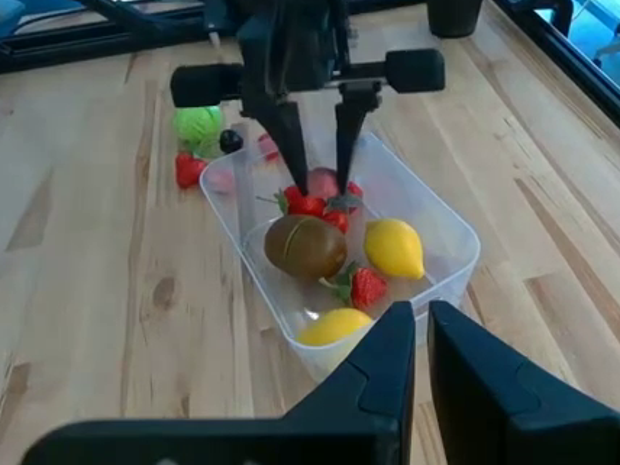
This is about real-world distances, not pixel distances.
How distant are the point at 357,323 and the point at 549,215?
0.739ft

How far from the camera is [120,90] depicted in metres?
0.65

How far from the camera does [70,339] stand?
401 mm

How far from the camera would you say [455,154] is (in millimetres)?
474

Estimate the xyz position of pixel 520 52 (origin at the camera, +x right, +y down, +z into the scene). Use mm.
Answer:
(274, -235, 583)

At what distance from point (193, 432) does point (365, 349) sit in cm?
4.5

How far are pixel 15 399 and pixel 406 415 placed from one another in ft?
1.29

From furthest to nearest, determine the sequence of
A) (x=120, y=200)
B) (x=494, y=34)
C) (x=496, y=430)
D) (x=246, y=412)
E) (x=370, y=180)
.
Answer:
(x=494, y=34)
(x=120, y=200)
(x=370, y=180)
(x=246, y=412)
(x=496, y=430)

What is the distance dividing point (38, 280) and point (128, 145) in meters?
0.18

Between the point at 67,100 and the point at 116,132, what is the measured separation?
0.375ft

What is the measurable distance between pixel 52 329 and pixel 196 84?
0.23 m

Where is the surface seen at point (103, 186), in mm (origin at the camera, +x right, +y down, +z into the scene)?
(-209, -48, 522)

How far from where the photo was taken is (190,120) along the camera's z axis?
517mm

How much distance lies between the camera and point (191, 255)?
0.44m

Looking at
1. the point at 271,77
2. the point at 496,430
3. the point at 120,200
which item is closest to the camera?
the point at 496,430

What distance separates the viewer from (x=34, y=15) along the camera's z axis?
807mm

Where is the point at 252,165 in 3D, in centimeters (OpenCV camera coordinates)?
(-5.7, -6.9, 50.6)

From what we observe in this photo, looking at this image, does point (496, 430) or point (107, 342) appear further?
point (107, 342)

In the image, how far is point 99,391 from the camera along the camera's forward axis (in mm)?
365

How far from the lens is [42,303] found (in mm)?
429

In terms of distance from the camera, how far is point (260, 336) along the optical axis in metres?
0.37

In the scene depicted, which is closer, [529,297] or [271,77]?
[271,77]

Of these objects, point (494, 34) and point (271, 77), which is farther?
point (494, 34)
